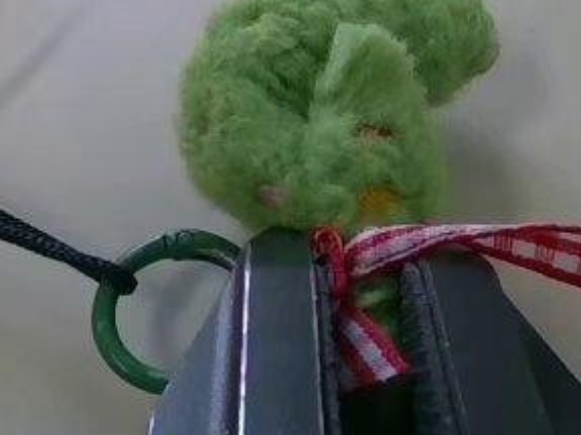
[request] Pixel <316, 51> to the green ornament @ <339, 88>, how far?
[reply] 7mm.
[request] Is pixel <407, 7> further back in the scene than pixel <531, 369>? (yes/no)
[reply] Yes.
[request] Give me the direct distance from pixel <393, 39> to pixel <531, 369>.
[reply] 52mm.
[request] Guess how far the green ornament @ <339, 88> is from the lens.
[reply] 101mm.
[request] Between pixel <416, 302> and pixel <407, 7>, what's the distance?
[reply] 51mm.
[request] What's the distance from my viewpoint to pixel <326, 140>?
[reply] 97mm.
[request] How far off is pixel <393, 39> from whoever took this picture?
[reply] 105mm.
